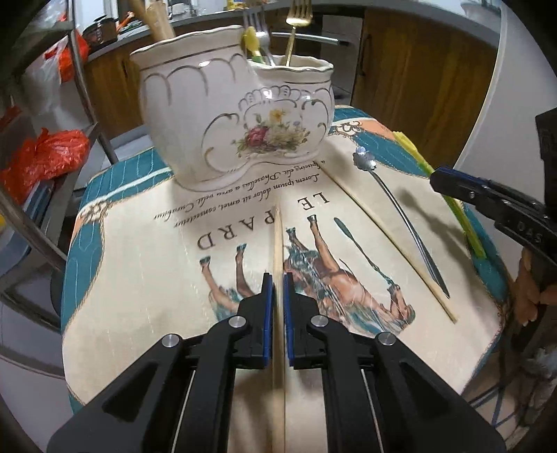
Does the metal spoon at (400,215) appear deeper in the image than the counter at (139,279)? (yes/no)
yes
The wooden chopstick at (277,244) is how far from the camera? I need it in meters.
Around 0.151 m.
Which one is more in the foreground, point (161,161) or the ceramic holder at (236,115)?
The closer one is the ceramic holder at (236,115).
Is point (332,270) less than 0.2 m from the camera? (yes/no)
yes
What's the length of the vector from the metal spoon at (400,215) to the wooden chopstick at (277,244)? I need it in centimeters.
The distance is about 11.3 cm.
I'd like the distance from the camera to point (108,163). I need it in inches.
43.5 in.
